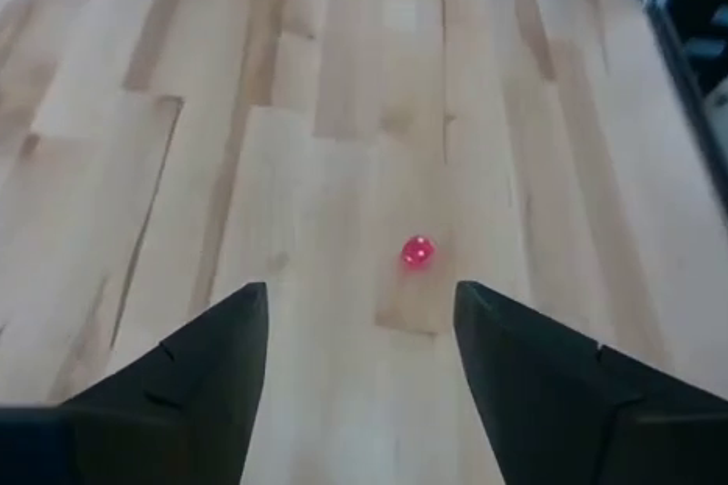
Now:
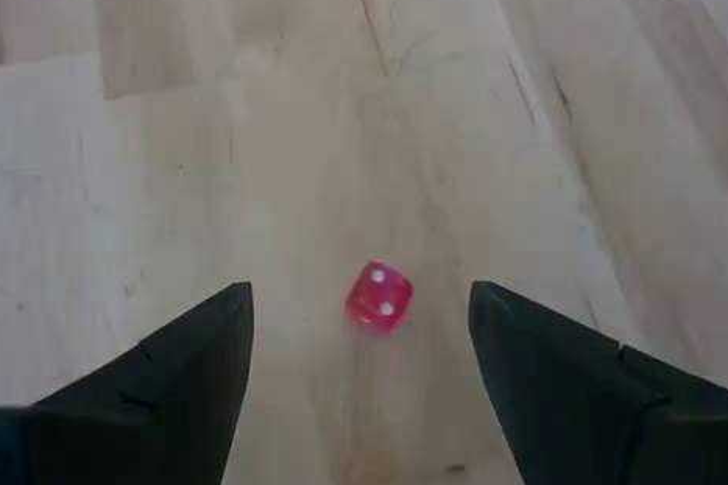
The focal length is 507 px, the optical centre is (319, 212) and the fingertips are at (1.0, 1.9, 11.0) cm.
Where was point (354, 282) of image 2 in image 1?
[407, 241]
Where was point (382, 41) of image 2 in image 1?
[449, 151]
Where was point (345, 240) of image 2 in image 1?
[407, 225]
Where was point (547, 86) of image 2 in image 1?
[522, 190]
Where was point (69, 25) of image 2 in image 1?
[303, 97]
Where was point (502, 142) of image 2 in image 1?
[493, 208]
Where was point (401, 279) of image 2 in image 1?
[430, 244]
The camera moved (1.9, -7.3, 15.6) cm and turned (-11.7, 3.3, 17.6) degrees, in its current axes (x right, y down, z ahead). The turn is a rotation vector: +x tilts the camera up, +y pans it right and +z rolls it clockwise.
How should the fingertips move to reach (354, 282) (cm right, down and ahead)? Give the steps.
Match in image 1: (407, 241)
Lens distortion: small
Without the rotation = (407, 241) rotated by (11.7, -3.3, -17.6) degrees = (367, 115)
Shift in y = 115 - 282 = -167 px
Pixels from centre = 115 - 212 = -97 px
Depth = (focal length · move down - pixels from centre · move ahead) / shift = (507 · (-7.3) - (-97) · 15.6) / (-167) = (-3701.1 - (-1513.2)) / (-167) = -2187.9 / (-167) = 13.1 cm
Right of the camera = (x - centre x) · depth / focal length = (354 - 319) · 13.1 / 507 = 0.9 cm
Down from the camera = (y - centre y) · depth / focal length = (282 - 212) · 13.1 / 507 = 1.8 cm
From the fingertips = (right, down, depth) - fingertips = (0.9, 1.8, 13.1) - (1.0, 1.9, 11.0) = (-0.1, -0.1, 2.1) cm
Between the fingers? no
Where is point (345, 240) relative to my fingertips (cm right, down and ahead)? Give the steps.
Match in image 1: (407, 225)
Lens distortion: small
Without the rotation = (407, 225) rotated by (11.7, -3.3, -17.6) degrees = (363, 99)
Shift in y = 99 - 240 = -141 px
Pixels from centre = 99 - 212 = -113 px
Depth = (focal length · move down - pixels from centre · move ahead) / shift = (507 · (-7.3) - (-113) · 15.6) / (-141) = (-3701.1 - (-1762.8)) / (-141) = -1938.3 / (-141) = 13.7 cm
Right of the camera = (x - centre x) · depth / focal length = (345 - 319) · 13.7 / 507 = 0.7 cm
Down from the camera = (y - centre y) · depth / focal length = (240 - 212) · 13.7 / 507 = 0.8 cm
From the fingertips = (right, down, depth) - fingertips = (0.7, 0.8, 13.7) - (1.0, 1.9, 11.0) = (-0.3, -1.1, 2.7) cm
Between the fingers? no
